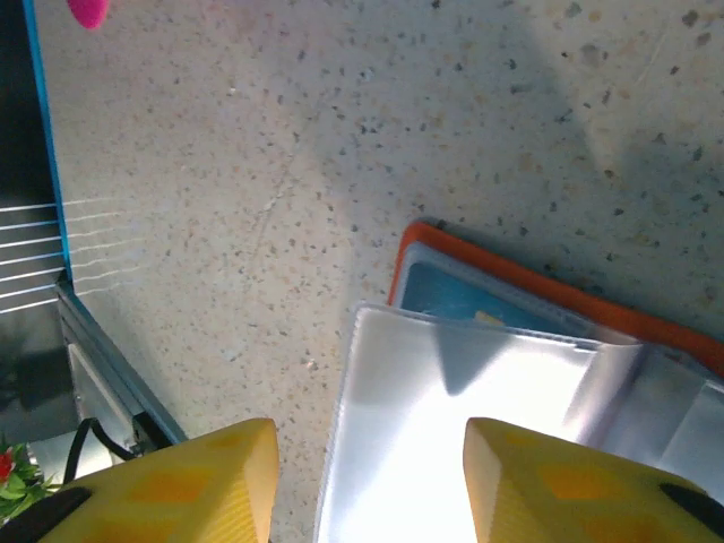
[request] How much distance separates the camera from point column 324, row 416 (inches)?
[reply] 7.5
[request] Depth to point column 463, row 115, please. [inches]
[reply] 4.6
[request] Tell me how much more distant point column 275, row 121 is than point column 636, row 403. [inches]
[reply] 2.8
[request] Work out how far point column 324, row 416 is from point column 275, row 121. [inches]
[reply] 4.8
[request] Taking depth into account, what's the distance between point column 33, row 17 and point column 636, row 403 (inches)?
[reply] 18.9
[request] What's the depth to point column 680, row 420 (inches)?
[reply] 3.5
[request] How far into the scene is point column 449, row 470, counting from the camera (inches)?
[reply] 4.2
